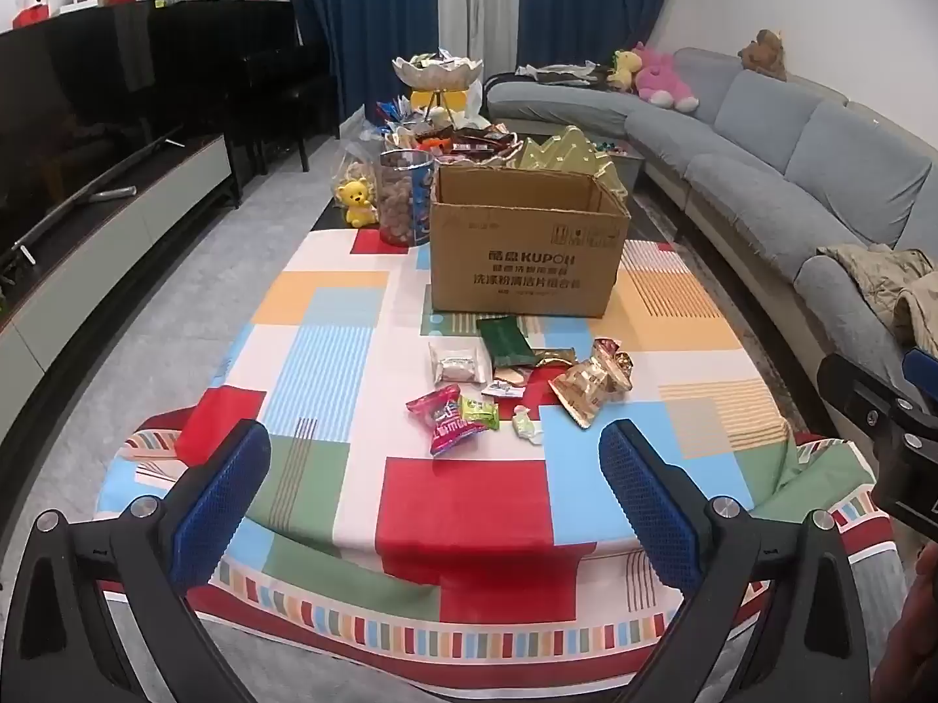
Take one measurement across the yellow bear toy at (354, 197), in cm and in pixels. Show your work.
Real size ≈ 8.7 cm
Opposite edges: (349, 181), (364, 226)
Size in pixels = √((364 - 349)² + (226 - 181)²) = 47 px
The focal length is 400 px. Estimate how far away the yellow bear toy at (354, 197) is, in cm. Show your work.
Depth = focal length × real size / size in pixels = 400 × 8.7 / 47 = 74.0 cm
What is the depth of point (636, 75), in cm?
216.5
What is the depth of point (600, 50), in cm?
228.9
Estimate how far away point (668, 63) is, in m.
2.11
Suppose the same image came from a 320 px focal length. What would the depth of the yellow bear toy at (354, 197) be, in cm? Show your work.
Depth = focal length × real size / size in pixels = 320 × 8.7 / 47 = 59.2 cm
